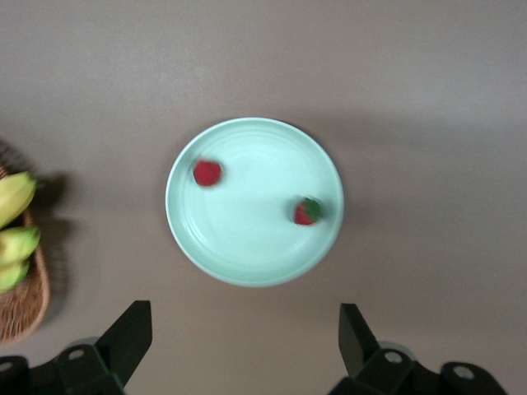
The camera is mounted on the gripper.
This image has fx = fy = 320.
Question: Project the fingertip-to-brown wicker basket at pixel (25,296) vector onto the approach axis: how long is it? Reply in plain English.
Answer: Around 9.4 inches forward.

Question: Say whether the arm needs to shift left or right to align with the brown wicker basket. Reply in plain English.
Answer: left

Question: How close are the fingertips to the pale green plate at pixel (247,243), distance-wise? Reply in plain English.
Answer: The pale green plate is 8.9 inches away.

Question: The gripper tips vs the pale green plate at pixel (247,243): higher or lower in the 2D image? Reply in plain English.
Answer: In the 2D image, the gripper tips appear lower than the pale green plate at pixel (247,243).

